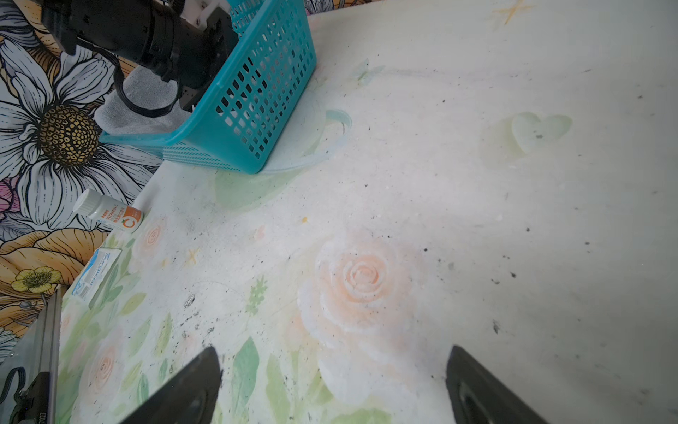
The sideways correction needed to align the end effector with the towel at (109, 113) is 31.4 cm to the left.
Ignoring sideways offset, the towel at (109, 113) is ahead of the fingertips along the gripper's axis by 31.1 cm.
